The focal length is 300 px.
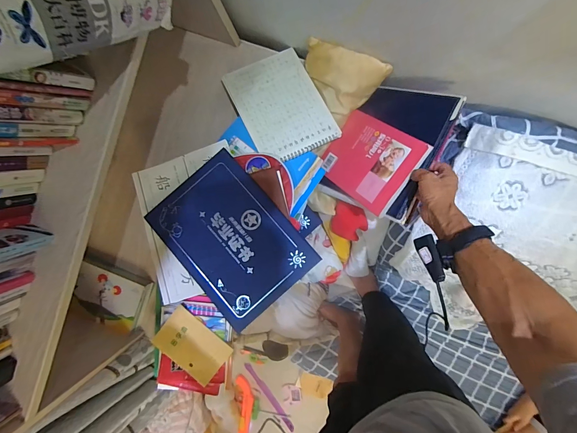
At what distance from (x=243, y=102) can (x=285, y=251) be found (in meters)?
0.364

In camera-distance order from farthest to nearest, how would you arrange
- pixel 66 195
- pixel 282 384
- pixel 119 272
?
pixel 282 384 > pixel 119 272 > pixel 66 195

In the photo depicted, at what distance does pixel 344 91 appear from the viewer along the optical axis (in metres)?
0.690

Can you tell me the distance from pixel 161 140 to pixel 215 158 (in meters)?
0.241

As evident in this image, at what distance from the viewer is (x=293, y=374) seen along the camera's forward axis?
169.2cm

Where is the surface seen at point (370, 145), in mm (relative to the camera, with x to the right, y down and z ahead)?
(187, -161, 689)

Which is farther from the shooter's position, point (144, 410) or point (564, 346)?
point (144, 410)

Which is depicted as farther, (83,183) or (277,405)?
(277,405)

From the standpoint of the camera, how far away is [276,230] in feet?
2.077

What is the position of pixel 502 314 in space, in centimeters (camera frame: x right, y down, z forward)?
(25.4, 11.7, 35.7)

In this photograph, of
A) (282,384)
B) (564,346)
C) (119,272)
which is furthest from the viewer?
(282,384)

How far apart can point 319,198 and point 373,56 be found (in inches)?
14.17

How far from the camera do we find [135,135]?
82.1 cm

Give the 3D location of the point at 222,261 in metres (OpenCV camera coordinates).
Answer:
(-0.140, 0.095, 0.638)

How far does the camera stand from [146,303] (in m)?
0.837

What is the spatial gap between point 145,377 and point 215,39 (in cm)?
93.9

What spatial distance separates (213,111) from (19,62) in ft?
1.801

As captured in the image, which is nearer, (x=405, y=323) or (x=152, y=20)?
(x=152, y=20)

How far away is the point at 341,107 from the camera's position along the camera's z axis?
72.0 cm

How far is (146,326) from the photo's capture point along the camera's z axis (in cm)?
85.1

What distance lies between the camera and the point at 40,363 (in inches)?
19.49

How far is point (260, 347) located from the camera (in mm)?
1729

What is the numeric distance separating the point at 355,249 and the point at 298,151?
19.58 inches
